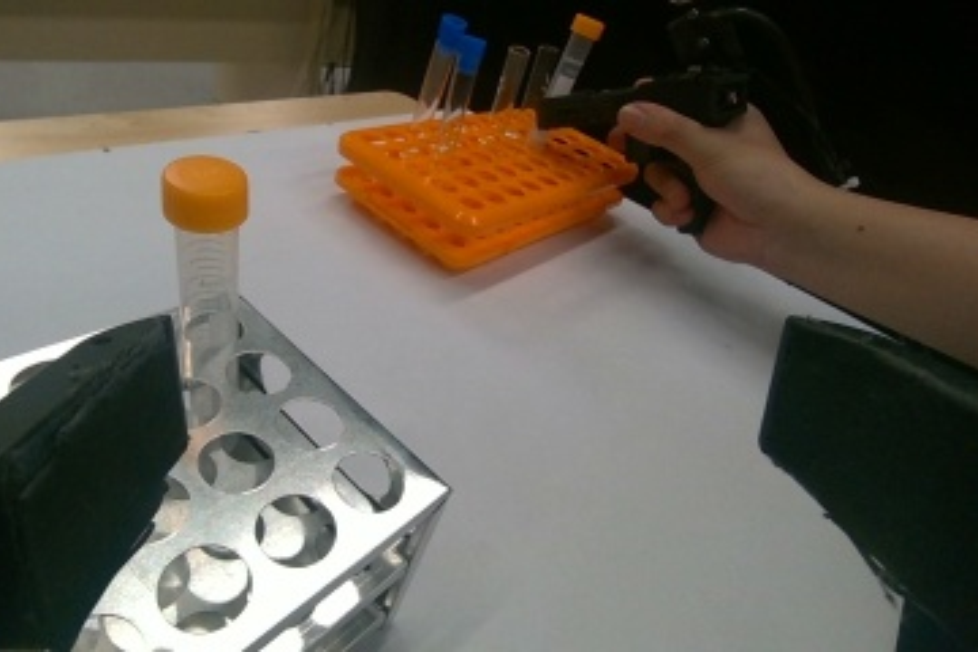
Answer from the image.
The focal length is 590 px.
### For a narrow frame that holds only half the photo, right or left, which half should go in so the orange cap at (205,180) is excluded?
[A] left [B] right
B

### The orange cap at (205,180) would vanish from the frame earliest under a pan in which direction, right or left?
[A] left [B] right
B

